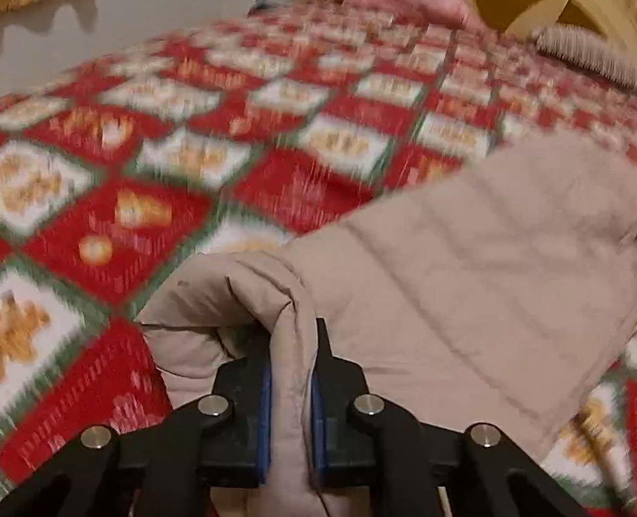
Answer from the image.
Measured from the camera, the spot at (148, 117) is 29.8 centimeters away.
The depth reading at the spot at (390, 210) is 17.3 centimeters.
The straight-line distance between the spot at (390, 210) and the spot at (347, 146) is 13.4 centimeters.
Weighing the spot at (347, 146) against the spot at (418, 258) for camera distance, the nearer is the spot at (418, 258).
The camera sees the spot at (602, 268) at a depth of 17.6 centimeters.
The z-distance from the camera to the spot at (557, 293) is 16.1 centimeters.
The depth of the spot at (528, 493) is 5.4 centimeters.
